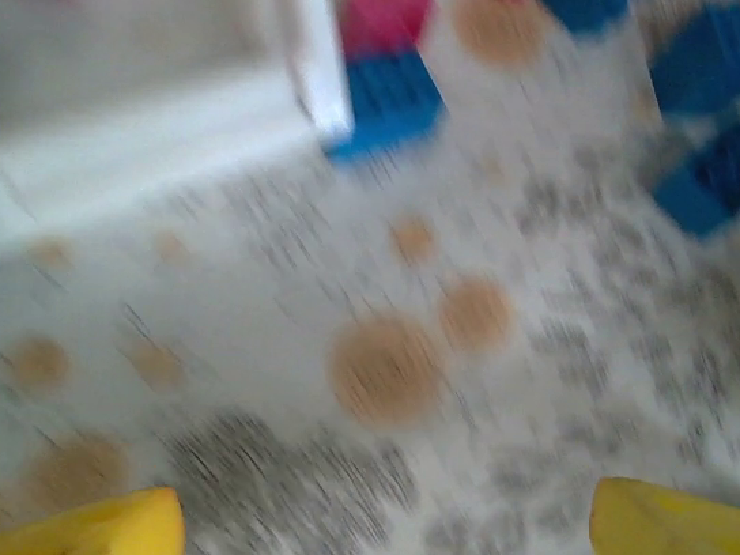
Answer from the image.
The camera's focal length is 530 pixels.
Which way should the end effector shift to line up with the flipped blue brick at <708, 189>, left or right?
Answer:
right
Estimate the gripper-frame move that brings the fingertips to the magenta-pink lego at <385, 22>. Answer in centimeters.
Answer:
0.1 cm to the right, then 8.5 cm up, then 15.7 cm forward
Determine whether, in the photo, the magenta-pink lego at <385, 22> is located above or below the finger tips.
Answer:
above
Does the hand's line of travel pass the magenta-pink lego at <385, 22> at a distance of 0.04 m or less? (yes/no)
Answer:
no
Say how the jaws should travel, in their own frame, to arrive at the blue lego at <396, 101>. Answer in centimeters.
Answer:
0.5 cm to the right, then 5.8 cm up, then 14.6 cm forward
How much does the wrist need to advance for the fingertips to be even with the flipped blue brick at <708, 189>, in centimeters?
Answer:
14.7 cm
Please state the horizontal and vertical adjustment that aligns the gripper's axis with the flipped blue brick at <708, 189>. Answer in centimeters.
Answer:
13.3 cm to the right, then 2.5 cm up
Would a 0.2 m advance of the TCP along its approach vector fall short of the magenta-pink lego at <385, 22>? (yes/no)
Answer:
no
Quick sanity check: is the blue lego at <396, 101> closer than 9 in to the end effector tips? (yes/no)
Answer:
yes
